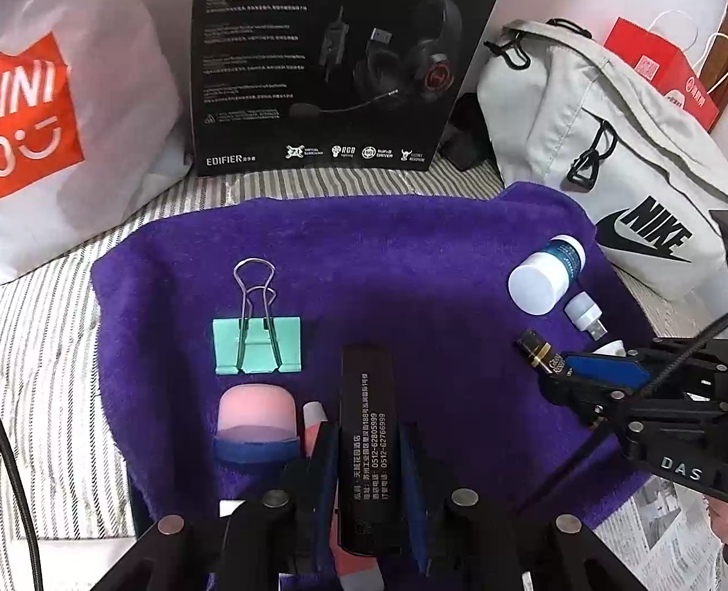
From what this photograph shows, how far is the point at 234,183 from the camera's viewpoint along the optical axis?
25.4cm

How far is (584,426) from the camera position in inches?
6.74

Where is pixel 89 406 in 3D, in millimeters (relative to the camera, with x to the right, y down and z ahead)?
(-145, 51, 131)

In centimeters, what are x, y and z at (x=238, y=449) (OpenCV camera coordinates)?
(-4.9, 5.8, 11.6)

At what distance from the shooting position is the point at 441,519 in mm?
64

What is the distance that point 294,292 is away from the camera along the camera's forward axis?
0.190 metres

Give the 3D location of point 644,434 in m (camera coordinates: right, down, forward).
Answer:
(0.119, 0.053, 0.099)

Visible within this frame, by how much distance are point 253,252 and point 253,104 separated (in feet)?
0.402

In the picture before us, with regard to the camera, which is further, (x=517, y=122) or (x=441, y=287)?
(x=517, y=122)

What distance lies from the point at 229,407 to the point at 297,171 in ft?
0.696

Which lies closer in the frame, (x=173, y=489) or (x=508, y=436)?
(x=173, y=489)

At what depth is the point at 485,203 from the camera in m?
0.232

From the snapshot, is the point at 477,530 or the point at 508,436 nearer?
the point at 477,530

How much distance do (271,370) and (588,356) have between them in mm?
183

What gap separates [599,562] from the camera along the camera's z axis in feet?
0.134

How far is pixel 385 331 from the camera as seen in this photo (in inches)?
7.30

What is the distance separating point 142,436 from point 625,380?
0.242 metres

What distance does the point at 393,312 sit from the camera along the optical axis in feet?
0.638

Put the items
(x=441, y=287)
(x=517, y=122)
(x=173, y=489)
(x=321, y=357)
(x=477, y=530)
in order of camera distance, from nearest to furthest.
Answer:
(x=477, y=530)
(x=173, y=489)
(x=321, y=357)
(x=441, y=287)
(x=517, y=122)

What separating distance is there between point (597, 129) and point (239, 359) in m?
0.315

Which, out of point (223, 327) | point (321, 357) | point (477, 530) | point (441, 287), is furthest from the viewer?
point (441, 287)

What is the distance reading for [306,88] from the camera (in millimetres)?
218

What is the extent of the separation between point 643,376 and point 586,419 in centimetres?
4.8
